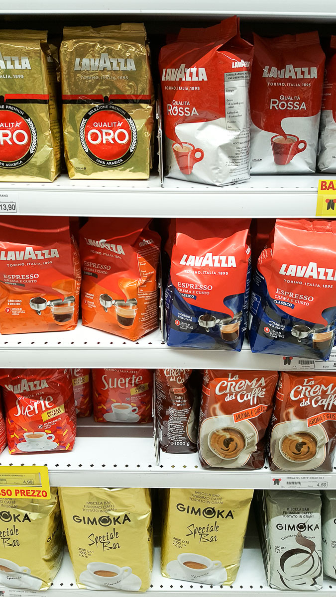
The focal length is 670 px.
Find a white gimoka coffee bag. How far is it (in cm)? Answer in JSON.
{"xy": [293, 540], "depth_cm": 152.2}
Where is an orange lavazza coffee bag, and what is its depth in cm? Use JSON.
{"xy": [119, 275], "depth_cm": 140.5}
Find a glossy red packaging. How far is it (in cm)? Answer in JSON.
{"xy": [285, 104], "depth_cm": 132.9}
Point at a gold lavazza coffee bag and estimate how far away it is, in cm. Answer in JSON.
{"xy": [107, 101], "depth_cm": 128.2}
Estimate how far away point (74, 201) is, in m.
1.263
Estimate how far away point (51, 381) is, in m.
1.455
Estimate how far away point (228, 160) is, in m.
1.279
